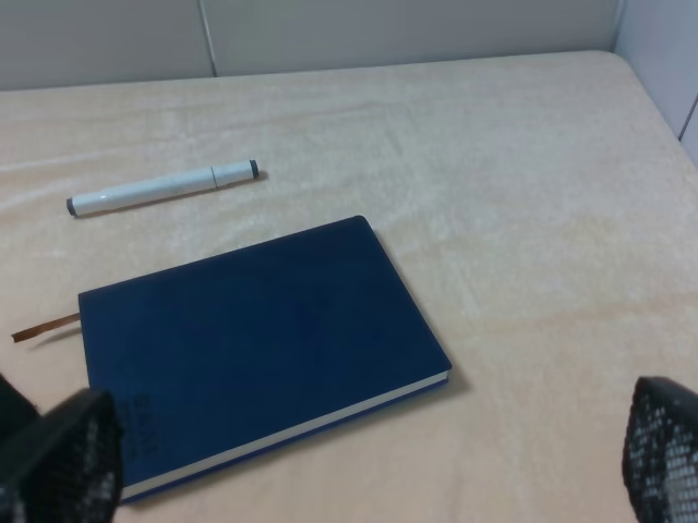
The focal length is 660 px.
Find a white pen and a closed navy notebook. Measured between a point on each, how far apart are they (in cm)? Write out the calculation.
White pen: pixel (164, 187), depth ≈ 52.4 cm
Closed navy notebook: pixel (263, 339), depth ≈ 42.1 cm
Gap across the image ≈ 14.1 cm
Depth gap = 52.4 - 42.1 = 10.3 cm
Straight-line distance = √(gap across the image² + depth gap²) = √(14.1² + 10.3²) = 17.5 cm
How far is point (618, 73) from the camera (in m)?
0.64
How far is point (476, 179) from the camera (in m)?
0.54
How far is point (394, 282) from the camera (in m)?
0.45
